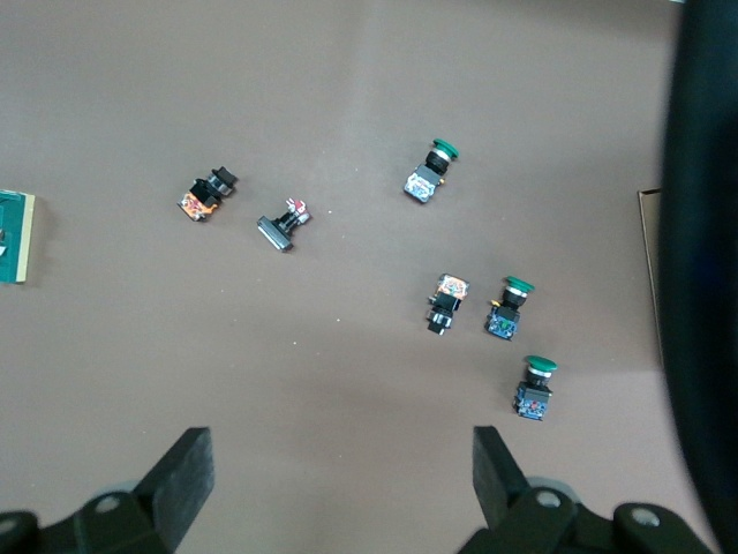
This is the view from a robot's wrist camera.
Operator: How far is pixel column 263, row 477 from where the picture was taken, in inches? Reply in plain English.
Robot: The distance between the camera and pixel column 263, row 477 comes out to 24.5 in.
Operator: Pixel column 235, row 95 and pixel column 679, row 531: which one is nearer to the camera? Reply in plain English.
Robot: Of pixel column 235, row 95 and pixel column 679, row 531, the camera is closer to pixel column 679, row 531.
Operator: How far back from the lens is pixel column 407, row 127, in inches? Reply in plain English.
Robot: Pixel column 407, row 127 is at a depth of 23.0 in.
